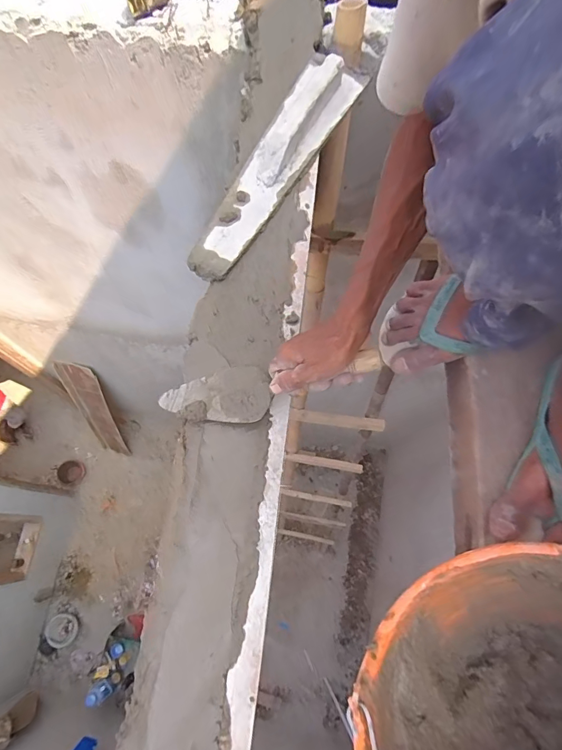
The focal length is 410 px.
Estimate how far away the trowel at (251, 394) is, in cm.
53.5
